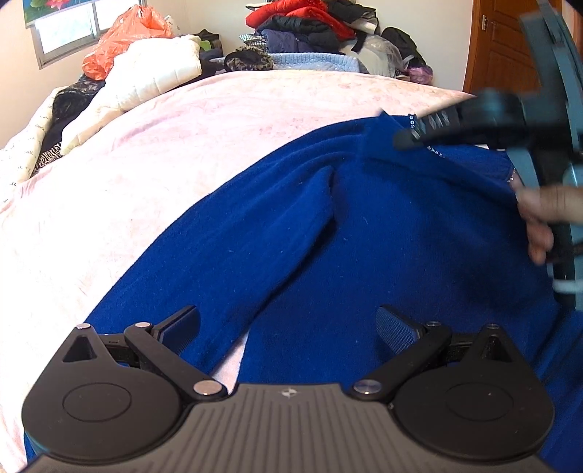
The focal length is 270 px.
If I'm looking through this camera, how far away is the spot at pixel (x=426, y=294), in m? about 0.171 m
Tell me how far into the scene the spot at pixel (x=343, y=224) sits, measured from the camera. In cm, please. about 22.3 cm
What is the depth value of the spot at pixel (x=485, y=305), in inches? about 6.2 in
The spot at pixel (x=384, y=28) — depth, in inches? about 60.1 in
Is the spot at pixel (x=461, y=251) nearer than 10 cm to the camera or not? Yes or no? no
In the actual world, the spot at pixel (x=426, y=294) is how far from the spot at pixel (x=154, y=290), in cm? about 20.2 cm
